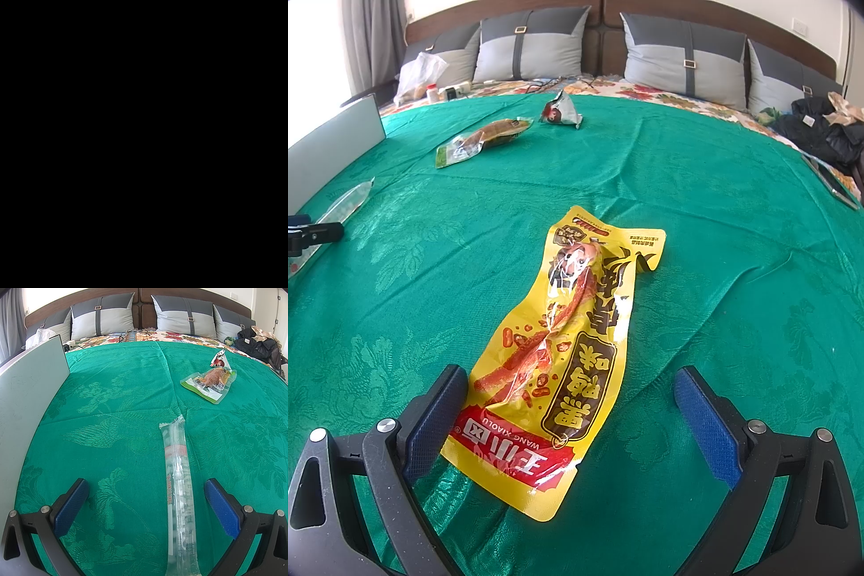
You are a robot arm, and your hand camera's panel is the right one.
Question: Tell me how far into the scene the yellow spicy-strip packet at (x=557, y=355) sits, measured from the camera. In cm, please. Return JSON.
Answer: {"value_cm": 10.7}

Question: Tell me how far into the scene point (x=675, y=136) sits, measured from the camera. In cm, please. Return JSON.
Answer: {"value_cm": 30.5}

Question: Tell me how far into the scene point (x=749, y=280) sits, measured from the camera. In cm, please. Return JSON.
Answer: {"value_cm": 15.1}

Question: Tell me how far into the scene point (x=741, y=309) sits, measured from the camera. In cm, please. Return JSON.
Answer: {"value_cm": 13.8}

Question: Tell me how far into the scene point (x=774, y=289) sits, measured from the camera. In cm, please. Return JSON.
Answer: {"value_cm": 14.7}

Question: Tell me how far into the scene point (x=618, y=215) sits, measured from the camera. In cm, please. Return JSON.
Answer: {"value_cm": 18.6}

